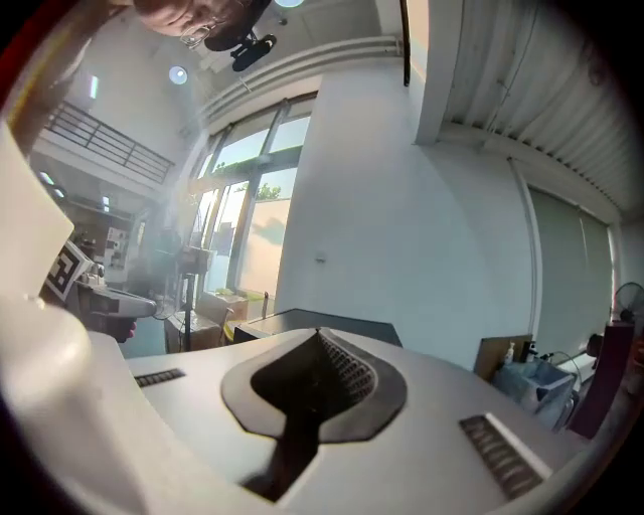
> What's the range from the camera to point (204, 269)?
About 81.0 centimeters.
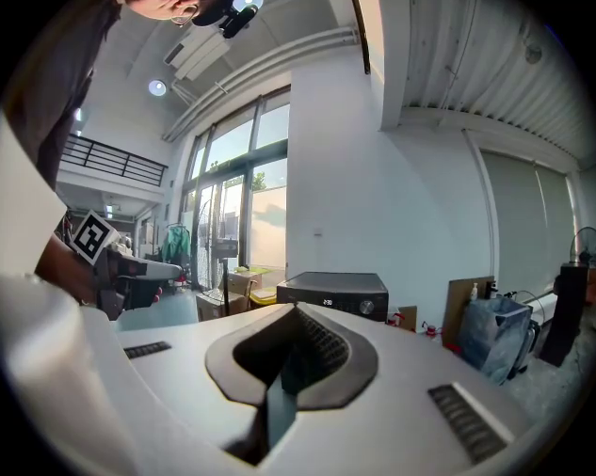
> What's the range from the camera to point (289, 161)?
About 170.1 centimeters.
